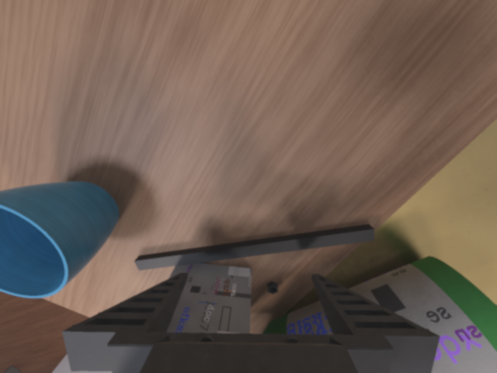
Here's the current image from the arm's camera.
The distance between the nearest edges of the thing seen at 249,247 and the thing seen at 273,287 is 0.037 meters.
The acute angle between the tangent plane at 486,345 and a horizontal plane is 37°.
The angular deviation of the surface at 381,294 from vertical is 9°.
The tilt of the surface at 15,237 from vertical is 9°.
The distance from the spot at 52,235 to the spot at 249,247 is 0.118 meters.
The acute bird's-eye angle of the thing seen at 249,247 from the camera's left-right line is 11°.
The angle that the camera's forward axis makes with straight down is 21°.
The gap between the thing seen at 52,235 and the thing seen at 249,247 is 0.029 meters.
